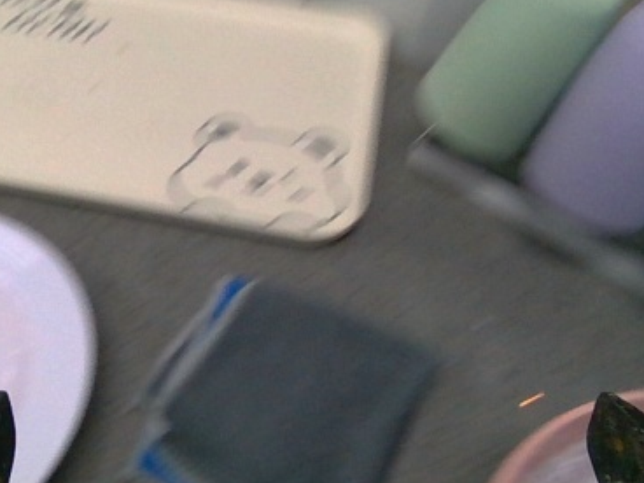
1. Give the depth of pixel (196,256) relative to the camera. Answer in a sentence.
The camera sees pixel (196,256) at a depth of 42.3 cm.
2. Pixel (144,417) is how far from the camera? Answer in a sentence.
The depth of pixel (144,417) is 34.4 cm.
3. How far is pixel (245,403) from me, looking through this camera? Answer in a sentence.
From where the picture was taken, pixel (245,403) is about 34.4 cm away.
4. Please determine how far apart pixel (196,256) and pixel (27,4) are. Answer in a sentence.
In the real scene, pixel (196,256) and pixel (27,4) are separated by 32.5 cm, point to point.
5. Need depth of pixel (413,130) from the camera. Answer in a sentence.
Relative to the camera, pixel (413,130) sits at a depth of 53.2 cm.
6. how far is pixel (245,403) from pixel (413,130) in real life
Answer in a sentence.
Measured in 3D, the distance from pixel (413,130) to pixel (245,403) is 27.0 cm.
